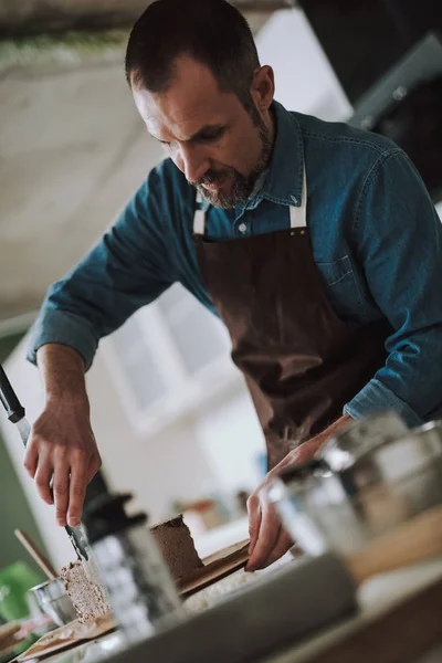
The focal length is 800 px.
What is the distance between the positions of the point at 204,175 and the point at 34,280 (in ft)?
15.1

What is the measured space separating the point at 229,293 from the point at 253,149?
0.30 metres

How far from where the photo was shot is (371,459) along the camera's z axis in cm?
71

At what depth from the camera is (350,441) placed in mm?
748

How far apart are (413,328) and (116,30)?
2600 millimetres

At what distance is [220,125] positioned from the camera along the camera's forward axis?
1.33 metres

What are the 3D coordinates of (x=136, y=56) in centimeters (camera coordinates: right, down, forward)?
(-14, -46, 134)

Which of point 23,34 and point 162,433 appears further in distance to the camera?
point 162,433

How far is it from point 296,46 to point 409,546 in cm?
303

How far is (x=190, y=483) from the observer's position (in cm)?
576

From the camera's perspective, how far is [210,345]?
15.2ft

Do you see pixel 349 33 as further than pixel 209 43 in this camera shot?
Yes

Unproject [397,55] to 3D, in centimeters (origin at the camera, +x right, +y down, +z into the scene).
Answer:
(70, -109, 318)

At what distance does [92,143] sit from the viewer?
4215 millimetres

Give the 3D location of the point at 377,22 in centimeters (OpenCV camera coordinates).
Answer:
(62, -123, 321)

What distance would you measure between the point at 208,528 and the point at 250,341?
3.04 meters

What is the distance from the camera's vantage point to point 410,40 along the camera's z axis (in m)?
3.13

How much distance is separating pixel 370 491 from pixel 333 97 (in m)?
2.81

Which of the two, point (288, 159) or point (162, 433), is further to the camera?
point (162, 433)

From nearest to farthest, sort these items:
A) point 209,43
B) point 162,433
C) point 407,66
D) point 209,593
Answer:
point 209,593, point 209,43, point 407,66, point 162,433

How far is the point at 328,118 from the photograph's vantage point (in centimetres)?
338

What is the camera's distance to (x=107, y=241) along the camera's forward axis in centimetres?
178

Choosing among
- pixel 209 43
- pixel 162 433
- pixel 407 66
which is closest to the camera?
pixel 209 43
